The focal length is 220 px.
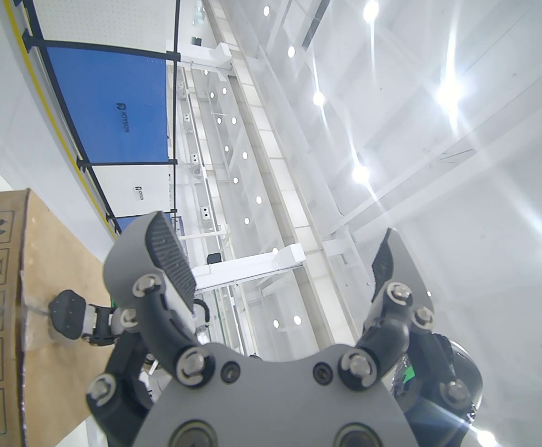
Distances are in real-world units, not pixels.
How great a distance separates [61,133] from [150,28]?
4.753ft

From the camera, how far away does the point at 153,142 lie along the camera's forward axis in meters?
2.640

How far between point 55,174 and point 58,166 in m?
0.095

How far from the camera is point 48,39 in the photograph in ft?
5.012

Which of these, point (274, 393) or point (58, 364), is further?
point (58, 364)

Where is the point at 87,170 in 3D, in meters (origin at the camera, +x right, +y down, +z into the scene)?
(-2.418, -0.690, 2.813)

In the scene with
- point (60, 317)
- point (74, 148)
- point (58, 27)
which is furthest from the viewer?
point (74, 148)

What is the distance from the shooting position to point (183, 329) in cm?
7.1

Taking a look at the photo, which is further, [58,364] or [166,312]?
[58,364]

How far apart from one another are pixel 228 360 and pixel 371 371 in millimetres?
38

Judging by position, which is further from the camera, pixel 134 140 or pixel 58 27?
pixel 134 140

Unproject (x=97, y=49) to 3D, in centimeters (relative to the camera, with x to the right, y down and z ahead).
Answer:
(-145.3, -144.4, 169.3)

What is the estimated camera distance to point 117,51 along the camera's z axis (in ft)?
5.727

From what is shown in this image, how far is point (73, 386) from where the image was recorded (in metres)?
0.243

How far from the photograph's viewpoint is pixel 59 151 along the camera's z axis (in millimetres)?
2116

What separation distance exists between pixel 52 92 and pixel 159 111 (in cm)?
94.1

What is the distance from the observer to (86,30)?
1563 mm

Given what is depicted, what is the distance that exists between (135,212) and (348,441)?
176.18 inches

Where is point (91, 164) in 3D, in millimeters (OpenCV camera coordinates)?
(-2257, -746, 2685)

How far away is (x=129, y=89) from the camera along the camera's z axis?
6.686 ft

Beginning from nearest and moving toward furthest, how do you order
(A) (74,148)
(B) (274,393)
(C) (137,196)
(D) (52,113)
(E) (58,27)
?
(B) (274,393) < (E) (58,27) < (D) (52,113) < (A) (74,148) < (C) (137,196)

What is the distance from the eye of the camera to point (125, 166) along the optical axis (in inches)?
112.70

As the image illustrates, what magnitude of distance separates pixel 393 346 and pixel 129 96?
9.206 ft
